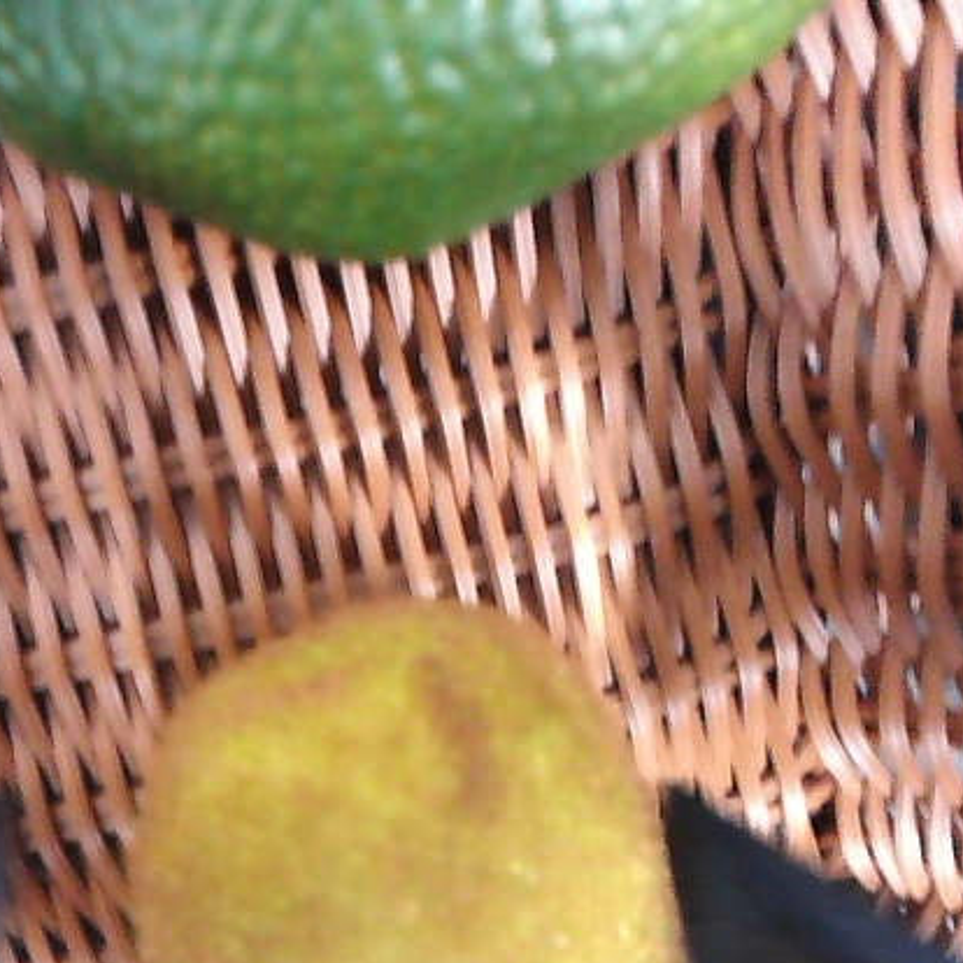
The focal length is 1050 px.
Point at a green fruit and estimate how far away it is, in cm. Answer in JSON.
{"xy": [401, 894], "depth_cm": 9.5}
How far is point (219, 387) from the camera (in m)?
0.132
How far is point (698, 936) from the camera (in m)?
0.106
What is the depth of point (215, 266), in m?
0.128
